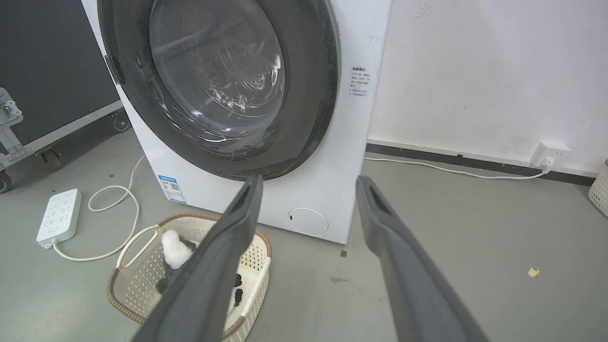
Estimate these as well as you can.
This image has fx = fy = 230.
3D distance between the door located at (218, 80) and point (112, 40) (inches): 8.2
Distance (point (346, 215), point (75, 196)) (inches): 37.3
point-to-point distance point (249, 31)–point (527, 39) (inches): 32.6
